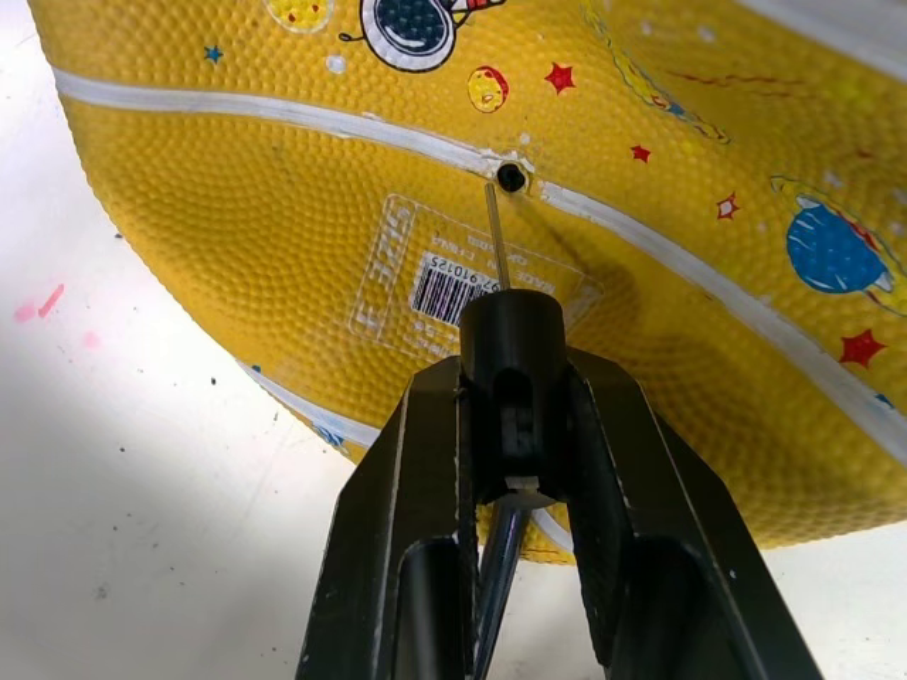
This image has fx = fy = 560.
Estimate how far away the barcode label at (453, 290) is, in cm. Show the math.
True span: about 1.3 cm
Edge pixels: (440, 321), (464, 265)
Apparent span = sqrt((464 - 440)^2 + (321 - 265)^2) = 61 px
Distance from the camera = focal length * true span / apparent span = 560 * 1.3 / 61 = 11.9 cm
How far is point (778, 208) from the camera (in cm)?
8.7
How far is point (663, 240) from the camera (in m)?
0.10
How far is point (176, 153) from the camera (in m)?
0.11
